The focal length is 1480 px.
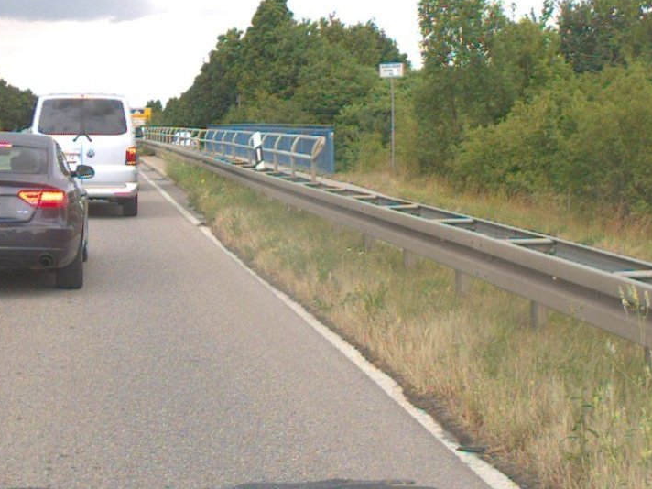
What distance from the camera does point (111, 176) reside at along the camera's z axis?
2364 cm

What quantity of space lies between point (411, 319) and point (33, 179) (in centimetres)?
402

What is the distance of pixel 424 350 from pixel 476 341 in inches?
12.4

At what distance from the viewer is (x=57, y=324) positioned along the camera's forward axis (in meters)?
11.2

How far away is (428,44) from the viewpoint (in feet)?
114

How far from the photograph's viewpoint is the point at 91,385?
867 cm

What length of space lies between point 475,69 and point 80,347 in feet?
78.9

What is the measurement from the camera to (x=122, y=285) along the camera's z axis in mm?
13923

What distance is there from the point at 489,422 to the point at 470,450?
0.43m

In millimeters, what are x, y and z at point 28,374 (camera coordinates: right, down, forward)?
(-1809, 765, 8972)

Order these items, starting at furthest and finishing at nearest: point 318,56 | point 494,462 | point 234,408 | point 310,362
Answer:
1. point 318,56
2. point 310,362
3. point 234,408
4. point 494,462

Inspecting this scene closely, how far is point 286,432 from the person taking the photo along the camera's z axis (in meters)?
7.51

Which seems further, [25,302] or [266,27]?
[266,27]

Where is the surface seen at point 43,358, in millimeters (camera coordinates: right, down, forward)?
(-1829, 711, 9540)

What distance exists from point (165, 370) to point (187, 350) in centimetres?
84

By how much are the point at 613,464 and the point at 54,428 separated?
9.04 feet

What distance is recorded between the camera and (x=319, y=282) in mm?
13018

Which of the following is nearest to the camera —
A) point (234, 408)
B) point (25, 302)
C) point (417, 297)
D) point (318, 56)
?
point (234, 408)

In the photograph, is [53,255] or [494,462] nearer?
[494,462]

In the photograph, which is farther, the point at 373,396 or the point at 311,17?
the point at 311,17

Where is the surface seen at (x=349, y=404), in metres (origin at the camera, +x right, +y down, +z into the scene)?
(0.12, 0.83, 8.25)

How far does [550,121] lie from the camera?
2669 cm

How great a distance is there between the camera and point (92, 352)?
32.1 ft
